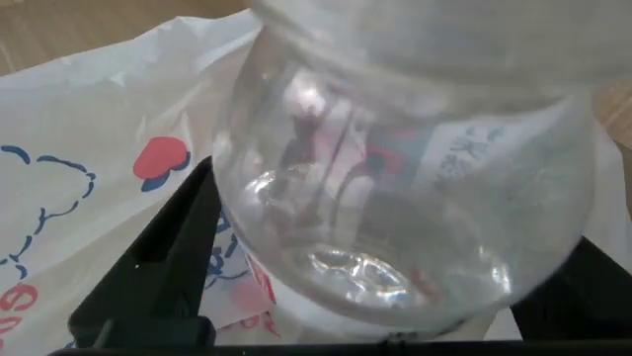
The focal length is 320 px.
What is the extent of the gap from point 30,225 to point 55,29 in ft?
1.051

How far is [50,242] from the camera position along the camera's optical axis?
139 mm

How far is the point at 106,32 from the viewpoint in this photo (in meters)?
0.337

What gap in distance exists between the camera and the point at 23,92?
11.2 cm

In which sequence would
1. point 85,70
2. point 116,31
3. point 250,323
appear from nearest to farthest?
point 85,70 < point 250,323 < point 116,31

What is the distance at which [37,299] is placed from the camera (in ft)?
0.468

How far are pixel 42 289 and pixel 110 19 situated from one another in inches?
12.62

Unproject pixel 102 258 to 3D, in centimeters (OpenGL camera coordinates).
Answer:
(-10.3, -3.9, -15.5)

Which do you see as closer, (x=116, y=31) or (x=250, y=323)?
(x=250, y=323)

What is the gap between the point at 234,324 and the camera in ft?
0.523

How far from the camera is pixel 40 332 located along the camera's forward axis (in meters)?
0.147

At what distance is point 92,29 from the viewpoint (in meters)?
0.341

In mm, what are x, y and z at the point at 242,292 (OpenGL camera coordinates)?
(-39, -61, -171)

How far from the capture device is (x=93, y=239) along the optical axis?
5.89 inches

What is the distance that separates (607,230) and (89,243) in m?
0.289
